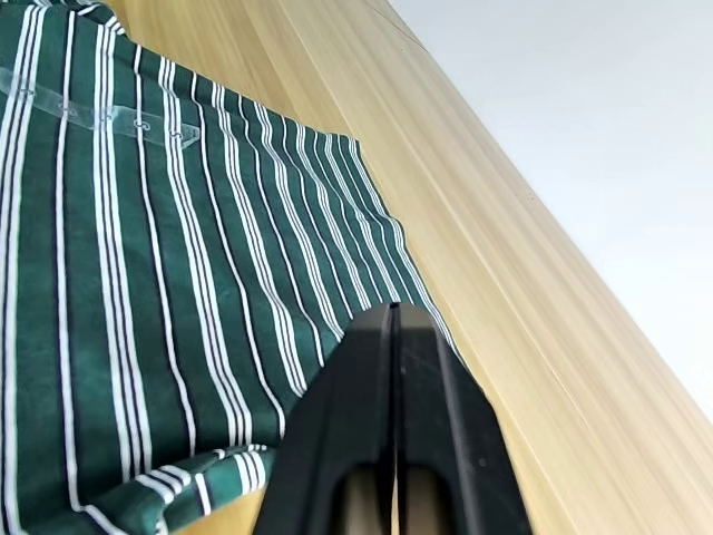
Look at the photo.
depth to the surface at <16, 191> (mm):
159
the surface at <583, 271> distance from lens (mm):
661
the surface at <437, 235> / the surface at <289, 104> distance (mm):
233
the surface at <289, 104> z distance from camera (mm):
384
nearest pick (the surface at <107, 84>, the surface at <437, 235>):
surface at <107, 84>
